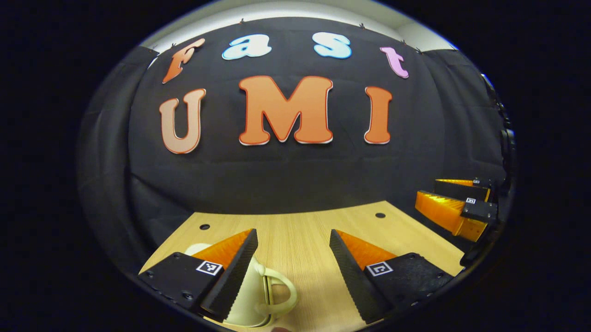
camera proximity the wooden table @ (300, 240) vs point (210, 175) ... wooden table @ (300, 240)
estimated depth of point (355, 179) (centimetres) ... 63.5
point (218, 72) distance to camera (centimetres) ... 43.8
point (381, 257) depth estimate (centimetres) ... 7.3
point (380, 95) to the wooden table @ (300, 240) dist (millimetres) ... 758
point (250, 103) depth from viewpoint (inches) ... 19.6
